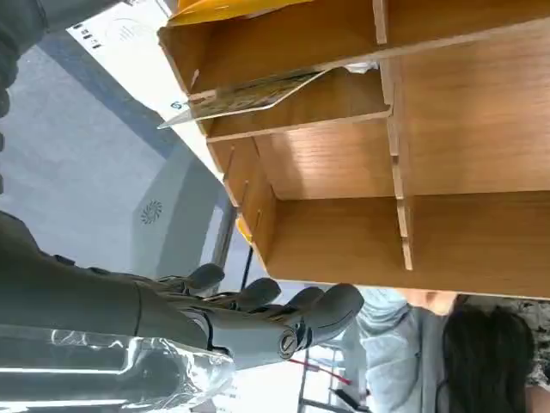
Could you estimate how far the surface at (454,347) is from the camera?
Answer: 65.3 centimetres
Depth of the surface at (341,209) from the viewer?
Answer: 27.0 centimetres
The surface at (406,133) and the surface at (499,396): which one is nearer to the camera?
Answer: the surface at (406,133)
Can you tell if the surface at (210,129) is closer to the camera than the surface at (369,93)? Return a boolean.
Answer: false
